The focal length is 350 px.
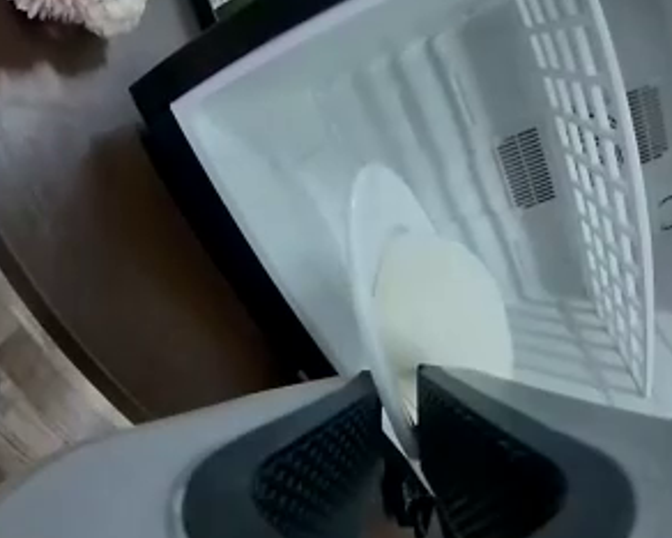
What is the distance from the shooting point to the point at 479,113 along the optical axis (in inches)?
12.12

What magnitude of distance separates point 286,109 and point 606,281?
12.93 inches

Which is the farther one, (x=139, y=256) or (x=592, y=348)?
(x=592, y=348)

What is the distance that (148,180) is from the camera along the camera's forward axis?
0.653 ft

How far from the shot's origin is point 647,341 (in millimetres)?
205

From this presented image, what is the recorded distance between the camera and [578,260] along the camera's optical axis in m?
0.37

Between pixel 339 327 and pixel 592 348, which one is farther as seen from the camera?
pixel 592 348

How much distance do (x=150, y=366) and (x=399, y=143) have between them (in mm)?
296

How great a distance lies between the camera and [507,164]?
0.33m

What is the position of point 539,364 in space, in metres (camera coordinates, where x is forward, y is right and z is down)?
(0.338, 0.215, 0.112)

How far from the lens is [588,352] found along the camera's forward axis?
31.1 centimetres

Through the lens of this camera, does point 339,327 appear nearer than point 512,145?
Yes

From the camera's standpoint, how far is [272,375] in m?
0.25

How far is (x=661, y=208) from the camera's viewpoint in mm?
304

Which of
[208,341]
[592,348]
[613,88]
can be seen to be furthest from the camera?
[592,348]

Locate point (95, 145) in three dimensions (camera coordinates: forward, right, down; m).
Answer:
(0.169, -0.133, -0.060)

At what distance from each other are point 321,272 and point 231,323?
68mm

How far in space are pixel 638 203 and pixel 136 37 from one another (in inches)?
13.55

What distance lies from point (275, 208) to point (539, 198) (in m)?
0.30

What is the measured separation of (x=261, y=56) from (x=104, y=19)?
0.356ft

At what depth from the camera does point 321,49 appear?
0.537 feet

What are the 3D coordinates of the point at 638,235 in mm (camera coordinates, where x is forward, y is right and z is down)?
(164, 184, -13)

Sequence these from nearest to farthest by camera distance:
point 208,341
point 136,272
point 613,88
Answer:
point 613,88 → point 136,272 → point 208,341
